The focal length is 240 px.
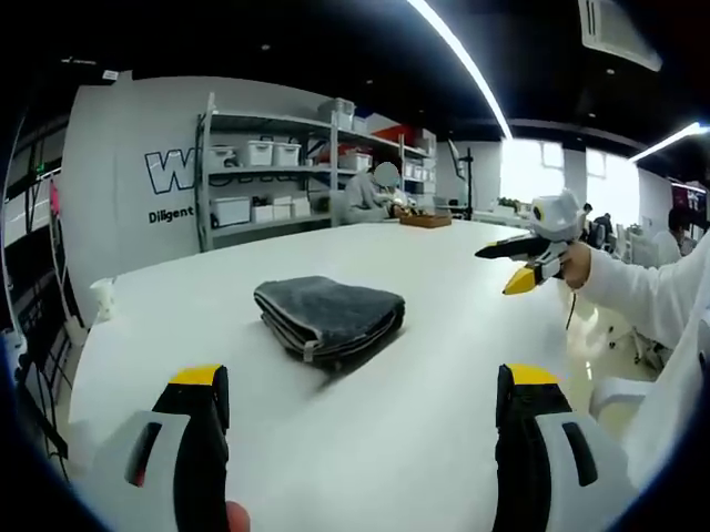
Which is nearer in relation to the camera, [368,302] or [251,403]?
[251,403]

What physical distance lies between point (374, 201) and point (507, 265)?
1.193 m

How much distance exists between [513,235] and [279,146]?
222.4cm

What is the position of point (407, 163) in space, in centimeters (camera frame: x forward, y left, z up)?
(402.5, -90.6, 189.9)

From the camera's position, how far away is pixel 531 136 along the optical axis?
12.946 feet

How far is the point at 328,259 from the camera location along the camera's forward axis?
2.445 ft

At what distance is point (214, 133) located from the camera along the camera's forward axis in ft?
6.479

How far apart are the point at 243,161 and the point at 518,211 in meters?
4.170

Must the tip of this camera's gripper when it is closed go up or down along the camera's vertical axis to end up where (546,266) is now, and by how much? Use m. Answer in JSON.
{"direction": "up", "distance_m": 0.049}

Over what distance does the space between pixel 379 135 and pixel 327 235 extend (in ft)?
13.259

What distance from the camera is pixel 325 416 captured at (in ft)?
0.662

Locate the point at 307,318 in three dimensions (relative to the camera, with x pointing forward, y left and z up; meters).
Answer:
(0.280, 0.063, -0.066)

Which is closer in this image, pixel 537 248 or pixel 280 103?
pixel 537 248

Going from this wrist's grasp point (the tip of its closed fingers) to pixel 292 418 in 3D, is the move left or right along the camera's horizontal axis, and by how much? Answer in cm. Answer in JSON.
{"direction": "left", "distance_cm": 6.6}

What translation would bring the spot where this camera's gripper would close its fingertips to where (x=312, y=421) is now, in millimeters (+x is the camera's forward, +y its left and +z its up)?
(69, 44, -106)

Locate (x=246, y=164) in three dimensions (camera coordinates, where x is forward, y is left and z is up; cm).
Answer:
(190.3, 107.0, 95.9)

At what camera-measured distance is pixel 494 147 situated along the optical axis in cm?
502.5

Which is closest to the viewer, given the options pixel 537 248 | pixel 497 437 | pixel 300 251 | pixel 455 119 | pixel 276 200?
pixel 497 437

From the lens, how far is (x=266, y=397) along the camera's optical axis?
220 millimetres

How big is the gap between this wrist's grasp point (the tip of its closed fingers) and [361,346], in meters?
0.176

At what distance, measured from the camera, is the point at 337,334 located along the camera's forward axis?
25.6cm

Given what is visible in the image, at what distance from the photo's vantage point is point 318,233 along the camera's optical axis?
122.9 centimetres

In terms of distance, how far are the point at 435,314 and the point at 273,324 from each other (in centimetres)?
27.7

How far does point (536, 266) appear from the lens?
0.244 m

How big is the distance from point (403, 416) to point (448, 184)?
255.32 inches

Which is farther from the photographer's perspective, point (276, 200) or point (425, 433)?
point (276, 200)

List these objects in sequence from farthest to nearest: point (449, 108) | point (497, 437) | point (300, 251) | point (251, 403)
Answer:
point (449, 108), point (300, 251), point (251, 403), point (497, 437)
